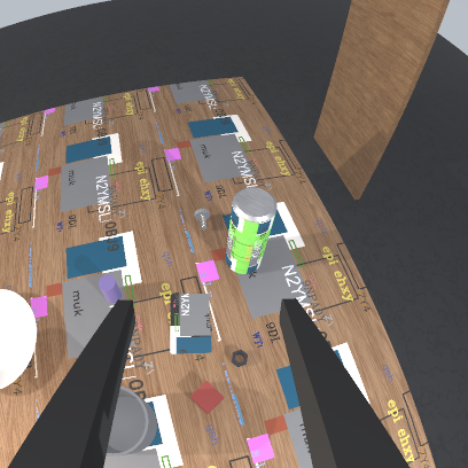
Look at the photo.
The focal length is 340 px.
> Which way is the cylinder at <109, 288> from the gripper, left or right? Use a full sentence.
Horizontally, the cylinder at <109, 288> is offset from the gripper to the left.
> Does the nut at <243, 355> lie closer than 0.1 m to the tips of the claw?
no
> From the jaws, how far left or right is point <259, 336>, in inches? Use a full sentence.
The left-right offset of point <259, 336> with respect to the end effector is 2.8 in right.
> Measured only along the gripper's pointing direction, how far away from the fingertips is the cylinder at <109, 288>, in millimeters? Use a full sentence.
The approach depth from the fingertips to the cylinder at <109, 288> is about 232 mm.
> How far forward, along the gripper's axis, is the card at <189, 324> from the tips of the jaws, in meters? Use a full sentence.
For the fingertips to be even with the card at <189, 324>, the arm must advance 0.227 m.
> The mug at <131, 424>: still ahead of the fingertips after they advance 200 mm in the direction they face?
no
